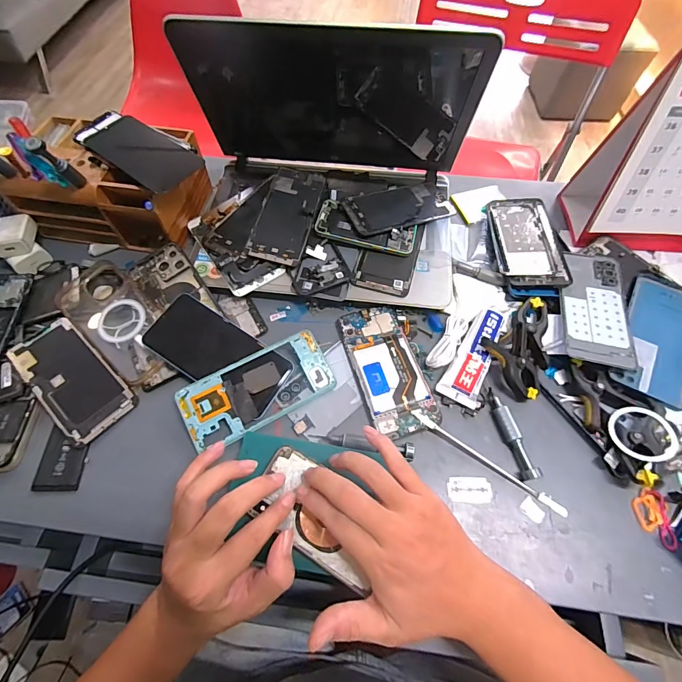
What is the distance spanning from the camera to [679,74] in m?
0.37

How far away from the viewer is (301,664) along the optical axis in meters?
0.52

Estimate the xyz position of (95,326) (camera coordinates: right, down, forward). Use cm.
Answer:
(-29.6, -2.0, 44.6)

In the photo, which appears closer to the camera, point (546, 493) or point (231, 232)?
point (546, 493)

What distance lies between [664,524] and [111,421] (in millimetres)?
557

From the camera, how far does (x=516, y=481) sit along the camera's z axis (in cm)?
39.5

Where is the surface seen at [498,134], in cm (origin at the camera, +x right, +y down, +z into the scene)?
(77.2, -102.8, 181.9)

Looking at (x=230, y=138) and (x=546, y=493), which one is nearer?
(x=546, y=493)

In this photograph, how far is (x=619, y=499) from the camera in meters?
0.39

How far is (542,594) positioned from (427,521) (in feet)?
0.43

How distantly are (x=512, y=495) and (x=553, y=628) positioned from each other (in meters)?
0.10

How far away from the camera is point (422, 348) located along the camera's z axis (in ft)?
1.50

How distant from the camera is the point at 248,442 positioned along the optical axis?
396mm

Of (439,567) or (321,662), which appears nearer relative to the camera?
(439,567)

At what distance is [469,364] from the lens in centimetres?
42.5

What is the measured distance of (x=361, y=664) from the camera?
1.755ft

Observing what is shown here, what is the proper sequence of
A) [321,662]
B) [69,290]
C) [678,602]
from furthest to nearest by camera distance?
[321,662], [69,290], [678,602]

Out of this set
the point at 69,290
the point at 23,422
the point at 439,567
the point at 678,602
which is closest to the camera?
the point at 439,567

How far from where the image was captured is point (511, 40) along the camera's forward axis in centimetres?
88.1

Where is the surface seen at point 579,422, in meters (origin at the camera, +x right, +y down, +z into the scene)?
(0.251, 0.083, 0.416)

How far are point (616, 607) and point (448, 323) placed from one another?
0.958 ft

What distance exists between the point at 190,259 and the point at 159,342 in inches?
4.86

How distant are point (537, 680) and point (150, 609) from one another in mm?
313
